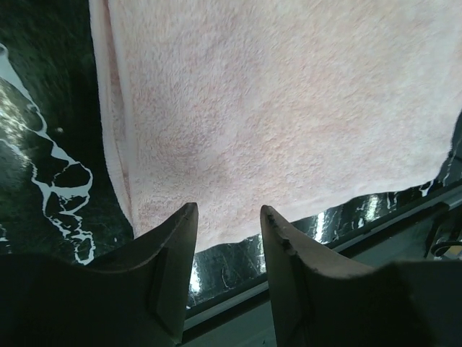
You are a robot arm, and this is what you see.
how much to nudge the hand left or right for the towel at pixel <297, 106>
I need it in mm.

Right 43 mm

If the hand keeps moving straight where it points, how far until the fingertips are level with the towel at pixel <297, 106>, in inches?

Approx. 2.7 in

